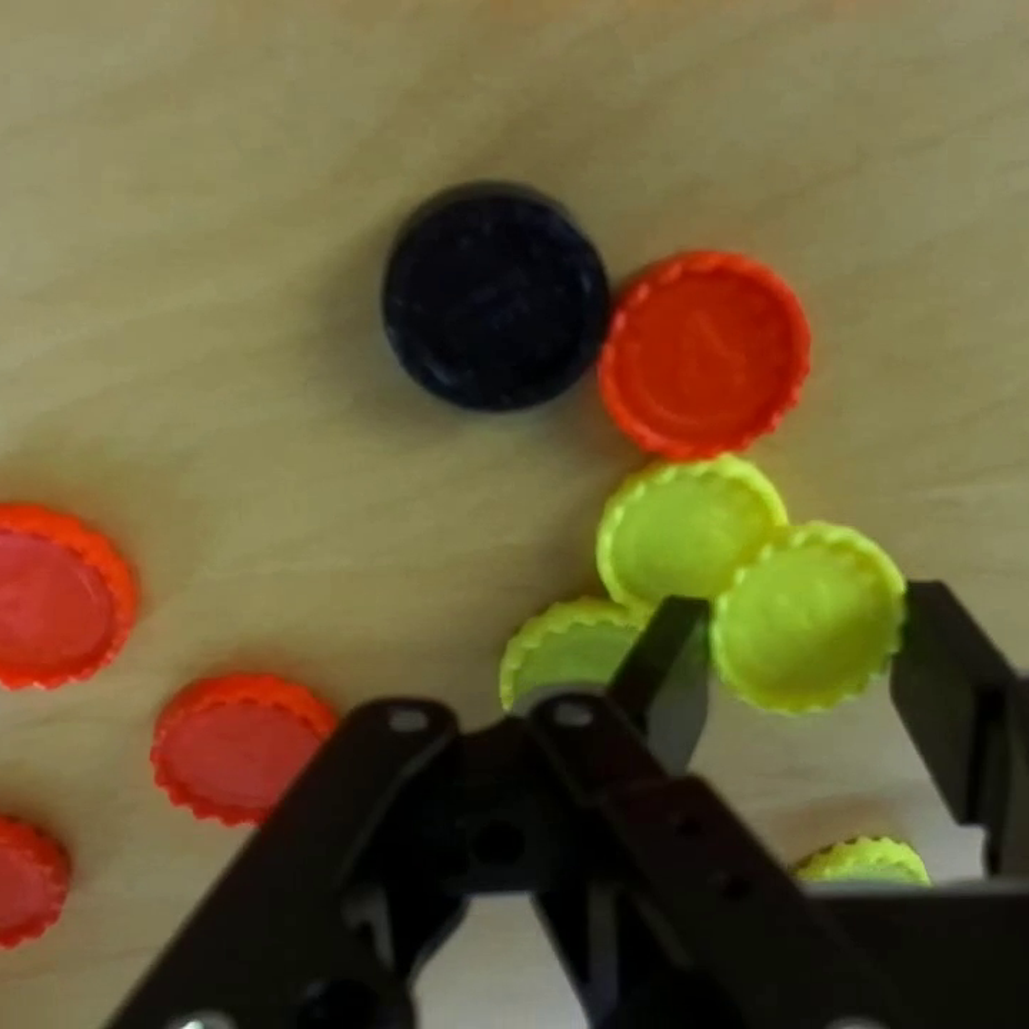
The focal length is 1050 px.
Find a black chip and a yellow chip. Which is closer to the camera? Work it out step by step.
Black chip: pixel (493, 283), depth ≈ 14.5 cm
Yellow chip: pixel (811, 605), depth ≈ 17.0 cm
Depths: 14.5 < 17.0
Answer: black chip
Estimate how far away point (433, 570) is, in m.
0.178
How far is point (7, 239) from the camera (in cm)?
13.8
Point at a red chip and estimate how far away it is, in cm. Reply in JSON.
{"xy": [245, 726], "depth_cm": 18.3}
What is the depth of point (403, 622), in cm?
18.3
